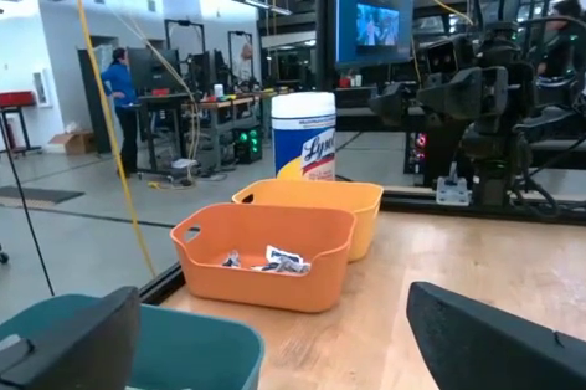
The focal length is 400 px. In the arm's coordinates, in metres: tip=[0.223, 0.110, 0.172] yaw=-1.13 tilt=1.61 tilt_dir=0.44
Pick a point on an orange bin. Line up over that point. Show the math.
Orange bin: pixel (309, 231)
Going straight down, the gripper lands: below the image
Gap right in the image ≈ 0.079 m
Gap up in the image ≈ 0.412 m
Image right, in the arm's axes = (cos(yaw), sin(yaw)) = (cos(-1.13), sin(-1.13)) = (0.427, -0.904)
Image up, in the arm's axes = (-sin(yaw), cos(yaw)) = (0.904, 0.427)
Move = gap right × image right + gap up × image up = 0.079 × (0.427, -0.904) + 0.412 × (0.904, 0.427) = (0.406, 0.105) m
New position = tip + move = (0.223, 0.110) + (0.406, 0.105) = (0.629, 0.215) m
Distance to move = √(0.406² + 0.105²) = 0.419 m
Lined up to begin with (within 0.02 m)? 0.419 ≥ 0.02, so no
